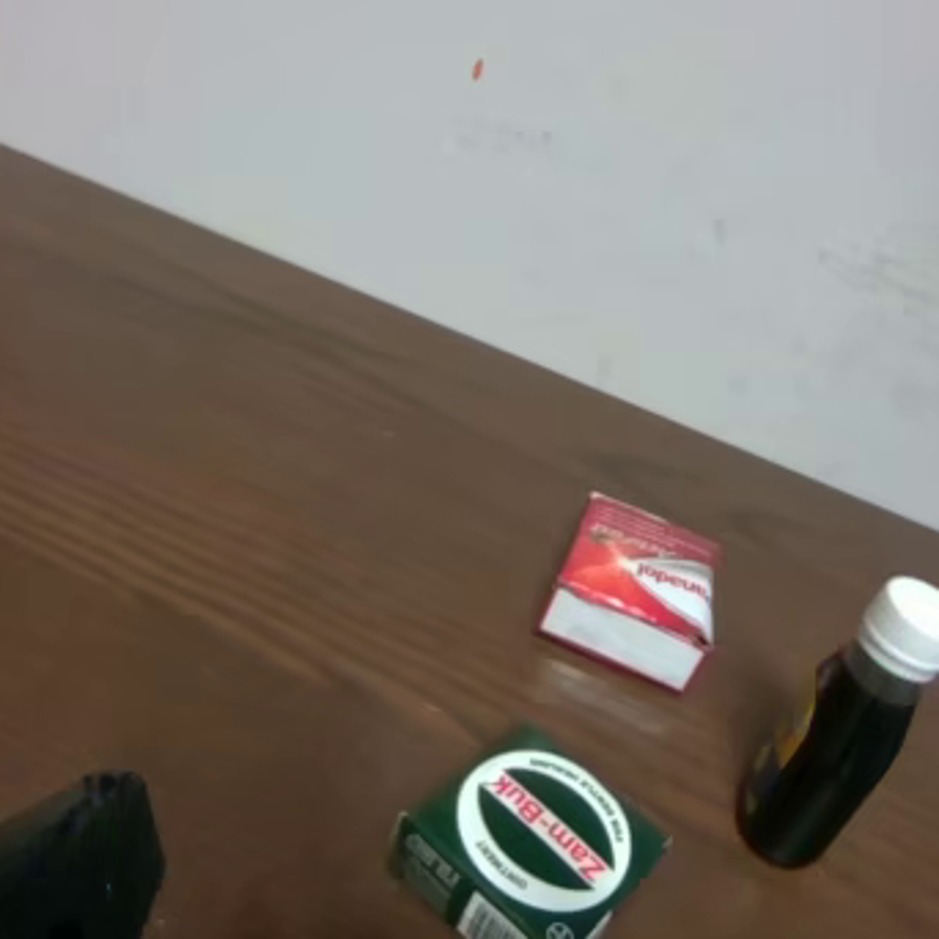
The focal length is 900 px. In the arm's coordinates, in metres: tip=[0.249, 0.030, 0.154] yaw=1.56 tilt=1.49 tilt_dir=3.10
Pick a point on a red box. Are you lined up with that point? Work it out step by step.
Red box: pixel (627, 608)
Spot straight below the gripper: below the picture
Gap right in the picture ≈ 0.078 m
Gap up in the picture ≈ 0.226 m
Picture right, in the arm's axes = (cos(yaw), sin(yaw)) = (cos(1.56), sin(1.56)) = (0.011, 1.000)
Picture up, in the arm's axes = (-sin(yaw), cos(yaw)) = (-1.000, 0.011)
Move = gap right × picture right + gap up × picture up = 0.078 × (0.011, 1.000) + 0.226 × (-1.000, 0.011) = (-0.225, 0.080) m
New position = tip + move = (0.249, 0.030) + (-0.225, 0.080) = (0.024, 0.110) m
Length of the move = √((-0.225)² + 0.080²) = 0.239 m
Lined up (within 0.02 m)? 0.239 ≥ 0.02, so no
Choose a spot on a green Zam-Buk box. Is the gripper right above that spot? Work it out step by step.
Green Zam-Buk box: pixel (525, 849)
Spot straight below the gripper: below the picture
Gap right in the picture ≈ 0.040 m
Gap up in the picture ≈ 0.103 m
Picture right, in the arm's axes = (cos(yaw), sin(yaw)) = (cos(1.56), sin(1.56)) = (0.011, 1.000)
Picture up, in the arm's axes = (-sin(yaw), cos(yaw)) = (-1.000, 0.011)
Move = gap right × picture right + gap up × picture up = 0.040 × (0.011, 1.000) + 0.103 × (-1.000, 0.011) = (-0.103, 0.041) m
New position = tip + move = (0.249, 0.030) + (-0.103, 0.041) = (0.146, 0.071) m
Length of the move = √((-0.103)² + 0.041²) = 0.111 m
Lined up (within 0.02 m)? 0.111 ≥ 0.02, so no
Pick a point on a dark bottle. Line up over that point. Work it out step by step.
Dark bottle: pixel (816, 770)
Spot straight below the gripper: below the picture
Gap right in the picture ≈ 0.135 m
Gap up in the picture ≈ 0.146 m
Picture right, in the arm's axes = (cos(yaw), sin(yaw)) = (cos(1.56), sin(1.56)) = (0.011, 1.000)
Picture up, in the arm's axes = (-sin(yaw), cos(yaw)) = (-1.000, 0.011)
Move = gap right × picture right + gap up × picture up = 0.135 × (0.011, 1.000) + 0.146 × (-1.000, 0.011) = (-0.145, 0.137) m
New position = tip + move = (0.249, 0.030) + (-0.145, 0.137) = (0.104, 0.167) m
Length of the move = √((-0.145)² + 0.137²) = 0.199 m
Lined up to begin with (within 0.02 m)? 0.199 ≥ 0.02, so no
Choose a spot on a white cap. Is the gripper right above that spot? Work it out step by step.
White cap: pixel (915, 621)
Spot straight below the gripper: below the picture
Gap right in the picture ≈ 0.137 m
Gap up in the picture ≈ 0.152 m
Picture right, in the arm's axes = (cos(yaw), sin(yaw)) = (cos(1.56), sin(1.56)) = (0.011, 1.000)
Picture up, in the arm's axes = (-sin(yaw), cos(yaw)) = (-1.000, 0.011)
Move = gap right × picture right + gap up × picture up = 0.137 × (0.011, 1.000) + 0.152 × (-1.000, 0.011) = (-0.150, 0.139) m
New position = tip + move = (0.249, 0.030) + (-0.150, 0.139) = (0.099, 0.169) m
Length of the move = √((-0.150)² + 0.139²) = 0.205 m
Lined up (within 0.02 m)? 0.205 ≥ 0.02, so no
